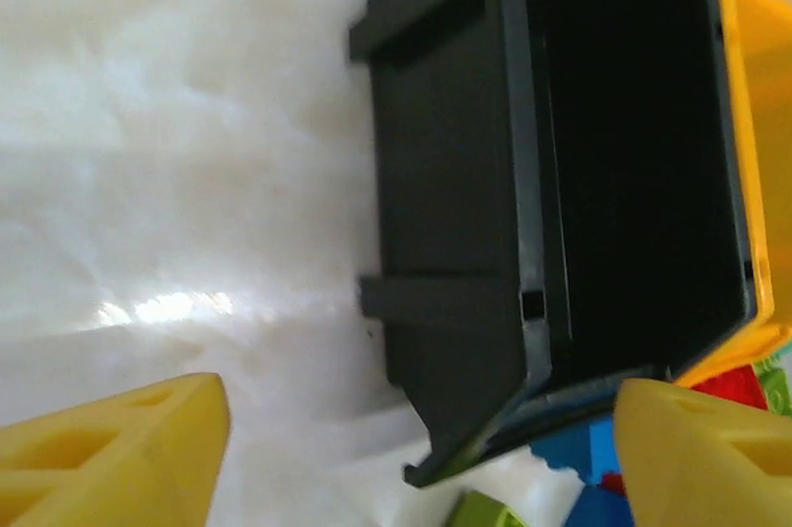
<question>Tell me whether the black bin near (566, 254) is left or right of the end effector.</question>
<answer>Confirmed: right.</answer>
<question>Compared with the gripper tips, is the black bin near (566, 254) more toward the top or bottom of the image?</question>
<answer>The black bin near (566, 254) is nearer the top of the image than the gripper tips.</answer>
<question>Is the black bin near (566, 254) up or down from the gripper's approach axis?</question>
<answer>Move the gripper down.</answer>
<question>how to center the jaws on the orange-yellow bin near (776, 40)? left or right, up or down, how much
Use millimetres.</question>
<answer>That's 185mm right and 34mm up.</answer>
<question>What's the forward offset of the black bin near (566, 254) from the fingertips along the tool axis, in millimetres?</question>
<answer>Still 141mm.</answer>
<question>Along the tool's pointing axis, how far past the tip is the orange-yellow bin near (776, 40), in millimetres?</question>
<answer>About 213mm, forward only.</answer>
